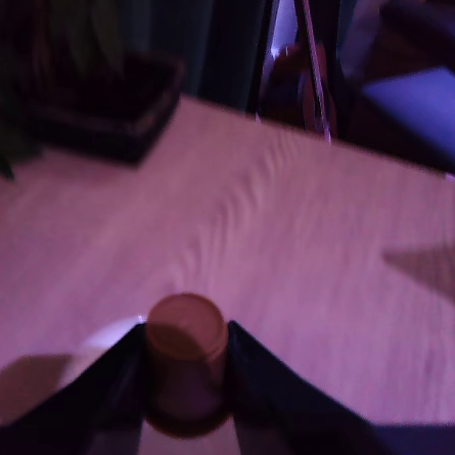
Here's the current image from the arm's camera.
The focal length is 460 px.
Input: What's the end-to-end length of the brown coffee capsule?
Output: Estimated 0.036 m.
Input: open gripper how much for the brown coffee capsule?
Output: It measures about 0.017 m.
